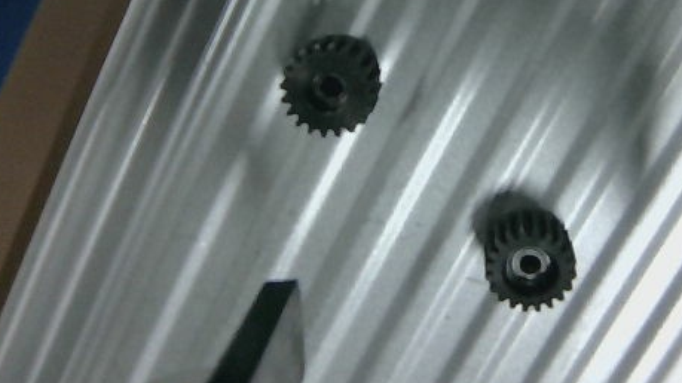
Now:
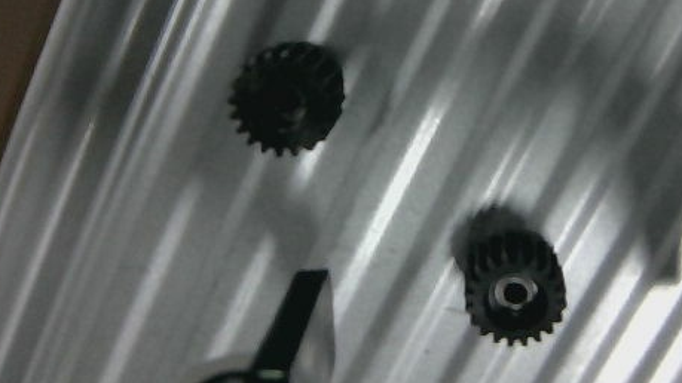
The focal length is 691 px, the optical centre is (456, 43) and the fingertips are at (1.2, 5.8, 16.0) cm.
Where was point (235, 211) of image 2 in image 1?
[279, 186]
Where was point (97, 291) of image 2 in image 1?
[150, 257]
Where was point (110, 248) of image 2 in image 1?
[164, 218]
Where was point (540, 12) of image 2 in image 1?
[558, 12]
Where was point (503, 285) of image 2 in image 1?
[519, 257]
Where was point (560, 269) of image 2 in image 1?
[571, 243]
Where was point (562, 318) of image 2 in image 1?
[572, 287]
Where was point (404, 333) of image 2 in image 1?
[427, 300]
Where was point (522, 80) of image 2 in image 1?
[540, 74]
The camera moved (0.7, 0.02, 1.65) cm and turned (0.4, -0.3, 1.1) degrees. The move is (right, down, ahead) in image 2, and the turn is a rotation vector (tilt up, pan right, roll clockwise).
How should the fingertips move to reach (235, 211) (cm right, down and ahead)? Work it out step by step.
Same point in image 1: (279, 186)
Lens distortion: small
Without the rotation = (279, 186) rotated by (-0.4, 0.3, -1.1) degrees = (285, 194)
Parallax in x = 285 - 235 = 50 px
Pixels from centre = 285 - 456 = -171 px
Depth = (focal length × move right - pixels from centre × move ahead) / parallax = (691 × 0.7 - (-171) × 1.65) / 50 = (483.7 - (-282.15)) / 50 = 765.85 / 50 = 15.3 cm
Right of the camera = (x - centre x) × depth / focal length = (235 - 456) × 15.3 / 691 = -4.9 cm
Down from the camera = (y - centre y) × depth / focal length = (211 - 43) × 15.3 / 691 = 3.7 cm
Offset = (right, down, depth) - fingertips = (-4.9, 3.7, 15.3) - (1.2, 5.8, 16.0) = (-6.1, -2.1, -0.7) cm
Between the fingers? no
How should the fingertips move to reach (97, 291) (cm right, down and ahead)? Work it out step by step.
Same point in image 1: (150, 257)
Lens distortion: small
Without the rotation = (150, 257) rotated by (-0.4, 0.3, -1.1) degrees = (158, 268)
Parallax in x = 158 - 97 = 61 px
Pixels from centre = 158 - 456 = -298 px
Depth = (focal length × move right - pixels from centre × move ahead) / parallax = (691 × 0.7 - (-298) × 1.65) / 61 = (483.7 - (-491.7)) / 61 = 975.4 / 61 = 16.0 cm
Right of the camera = (x - centre x) × depth / focal length = (97 - 456) × 16.0 / 691 = -8.3 cm
Down from the camera = (y - centre y) × depth / focal length = (291 - 43) × 16.0 / 691 = 5.7 cm
Offset = (right, down, depth) - fingertips = (-8.3, 5.7, 16.0) - (1.2, 5.8, 16.0) = (-9.5, -0.1, 0.0) cm
Between the fingers? no
